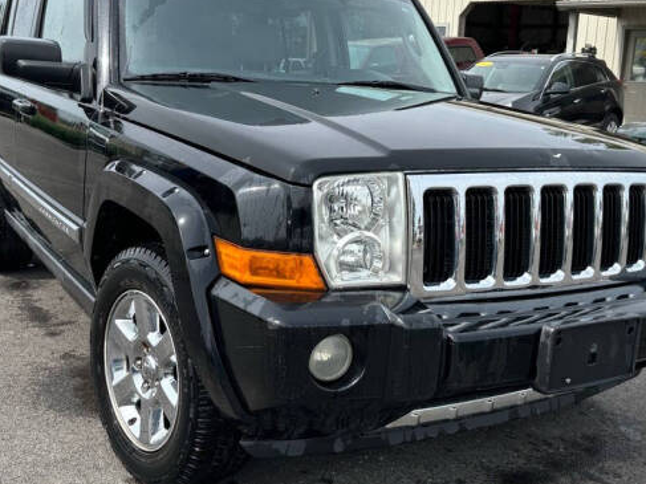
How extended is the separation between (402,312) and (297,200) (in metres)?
0.43

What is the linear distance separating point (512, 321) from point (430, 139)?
2.00ft

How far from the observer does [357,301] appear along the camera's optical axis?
2326 millimetres

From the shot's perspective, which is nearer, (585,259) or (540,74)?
(585,259)

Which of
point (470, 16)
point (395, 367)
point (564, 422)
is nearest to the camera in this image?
point (395, 367)

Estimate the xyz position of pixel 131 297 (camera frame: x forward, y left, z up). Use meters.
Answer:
(2.88, 0.65, -0.19)

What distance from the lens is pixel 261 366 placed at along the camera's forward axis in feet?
7.40

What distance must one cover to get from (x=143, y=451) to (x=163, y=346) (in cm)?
38

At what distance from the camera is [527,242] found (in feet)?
8.65

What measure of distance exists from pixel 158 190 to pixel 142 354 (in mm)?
606

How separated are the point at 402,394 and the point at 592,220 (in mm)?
961

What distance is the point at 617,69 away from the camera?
20200 millimetres

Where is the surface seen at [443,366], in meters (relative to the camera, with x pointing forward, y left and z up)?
(2.34, -0.34, -0.35)

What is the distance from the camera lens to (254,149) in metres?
2.42

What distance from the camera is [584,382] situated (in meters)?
2.57

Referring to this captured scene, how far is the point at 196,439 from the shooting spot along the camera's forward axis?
8.45 feet

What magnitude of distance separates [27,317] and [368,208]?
2.99 meters

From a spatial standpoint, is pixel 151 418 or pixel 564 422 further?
pixel 564 422

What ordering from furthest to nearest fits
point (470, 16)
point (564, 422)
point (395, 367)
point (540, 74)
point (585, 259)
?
1. point (470, 16)
2. point (540, 74)
3. point (564, 422)
4. point (585, 259)
5. point (395, 367)

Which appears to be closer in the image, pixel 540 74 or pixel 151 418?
pixel 151 418

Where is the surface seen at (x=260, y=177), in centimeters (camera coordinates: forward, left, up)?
(236, 18, 18)

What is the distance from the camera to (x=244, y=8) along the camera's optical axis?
3572mm

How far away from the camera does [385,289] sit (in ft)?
7.91
